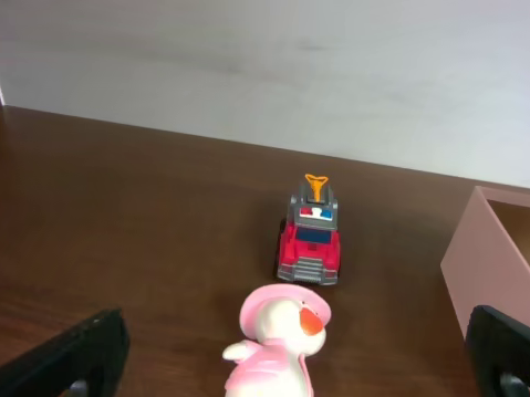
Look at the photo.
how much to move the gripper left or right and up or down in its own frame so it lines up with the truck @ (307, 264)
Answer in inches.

You'd move 0.3 in right and 4.8 in down.

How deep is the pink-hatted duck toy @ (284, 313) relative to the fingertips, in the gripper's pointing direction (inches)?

Something like 4.3 in.

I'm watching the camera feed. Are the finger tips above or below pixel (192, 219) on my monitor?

In the camera image, the finger tips are below pixel (192, 219).

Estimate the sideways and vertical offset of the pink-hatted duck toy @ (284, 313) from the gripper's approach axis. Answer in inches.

Go 0.4 in left and 4.0 in down.

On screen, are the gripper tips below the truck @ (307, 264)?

Yes.

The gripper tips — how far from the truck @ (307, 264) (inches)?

8.9 in in a straight line.

